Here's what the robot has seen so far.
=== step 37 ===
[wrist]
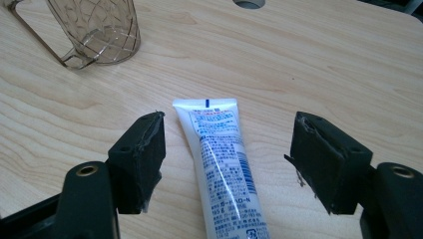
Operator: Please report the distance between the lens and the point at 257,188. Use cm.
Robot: Approx. 17.7 centimetres.
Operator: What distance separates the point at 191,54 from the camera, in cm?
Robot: Approx. 25.2 centimetres.
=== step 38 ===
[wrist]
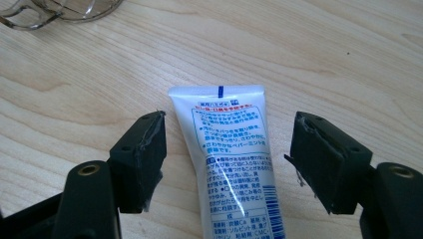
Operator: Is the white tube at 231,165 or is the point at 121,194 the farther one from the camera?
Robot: The white tube at 231,165.
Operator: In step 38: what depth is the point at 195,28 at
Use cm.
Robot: Approx. 16.5 centimetres.
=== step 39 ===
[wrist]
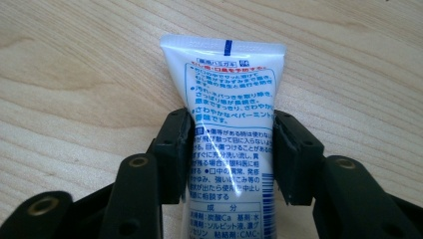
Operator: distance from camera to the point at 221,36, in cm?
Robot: Approx. 12.1 centimetres.
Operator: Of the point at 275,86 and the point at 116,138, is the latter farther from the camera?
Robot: Yes.
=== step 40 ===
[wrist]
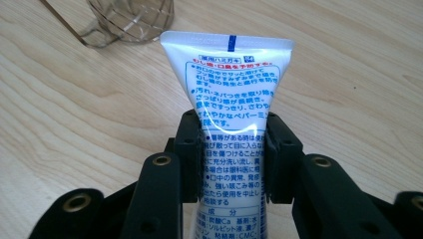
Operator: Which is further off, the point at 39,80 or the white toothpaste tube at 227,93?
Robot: The point at 39,80.
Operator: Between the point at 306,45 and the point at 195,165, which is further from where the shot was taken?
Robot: The point at 306,45.
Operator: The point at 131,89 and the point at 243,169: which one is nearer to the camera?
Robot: The point at 243,169.
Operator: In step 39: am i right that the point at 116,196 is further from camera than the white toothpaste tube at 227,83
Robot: No.
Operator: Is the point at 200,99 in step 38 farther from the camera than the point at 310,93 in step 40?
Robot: No.
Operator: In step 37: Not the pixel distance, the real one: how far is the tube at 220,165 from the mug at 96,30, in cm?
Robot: Approx. 16.4 centimetres.
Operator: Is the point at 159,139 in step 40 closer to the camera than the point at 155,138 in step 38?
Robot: No.
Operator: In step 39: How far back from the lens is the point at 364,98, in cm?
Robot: Approx. 11.6 centimetres.
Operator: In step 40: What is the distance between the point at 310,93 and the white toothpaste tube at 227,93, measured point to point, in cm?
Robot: Approx. 13.1 centimetres.
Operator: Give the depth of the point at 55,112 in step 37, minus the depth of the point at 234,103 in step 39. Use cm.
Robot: 12.0 centimetres.
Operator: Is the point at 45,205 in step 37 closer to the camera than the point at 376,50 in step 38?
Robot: Yes.
